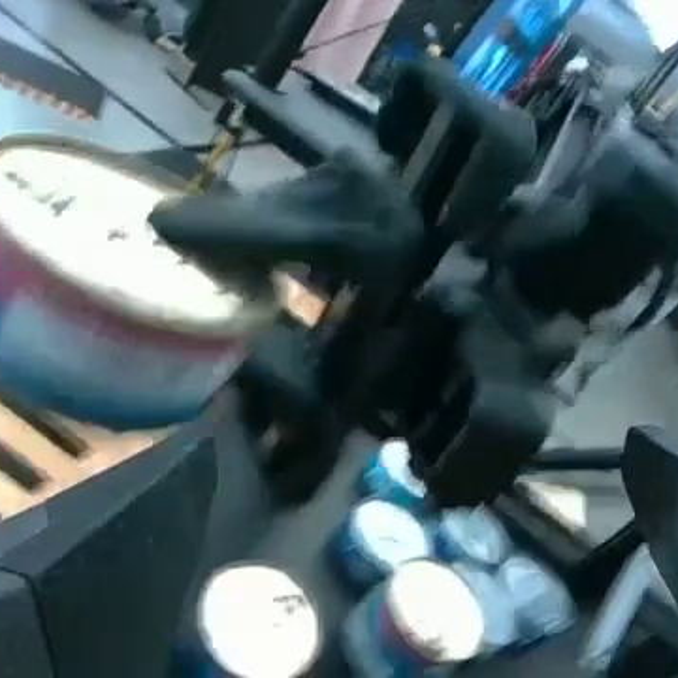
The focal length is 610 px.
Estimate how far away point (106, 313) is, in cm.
14.1
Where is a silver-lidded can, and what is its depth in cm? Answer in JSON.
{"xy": [415, 622], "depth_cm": 45.4}
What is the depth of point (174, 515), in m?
0.087
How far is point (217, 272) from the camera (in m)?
0.180
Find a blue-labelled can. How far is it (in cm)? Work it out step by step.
Pixel: (383, 539)
Opposite edges: (336, 561), (416, 518)
Span in the image = sqrt((416 - 336)^2 + (561 - 518)^2) = 91 px
Physical span ≈ 8.9 cm
Depth = focal length * physical span / span in the image = 610 * 8.9 / 91 = 59.7 cm
